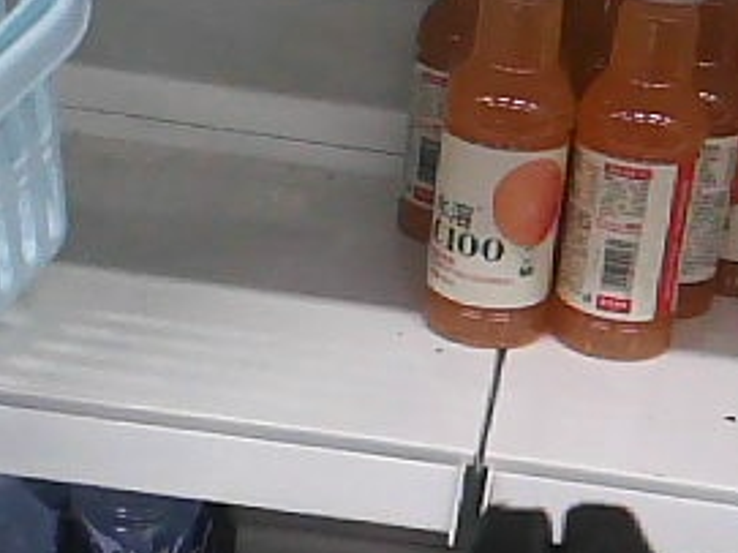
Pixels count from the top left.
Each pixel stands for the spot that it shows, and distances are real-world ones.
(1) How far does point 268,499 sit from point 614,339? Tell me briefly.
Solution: Looks like 18.9 cm.
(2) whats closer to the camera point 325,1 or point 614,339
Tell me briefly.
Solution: point 614,339
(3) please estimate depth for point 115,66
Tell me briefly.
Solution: About 89.1 cm from the camera.
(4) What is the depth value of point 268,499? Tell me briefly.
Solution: Close to 58.3 cm.
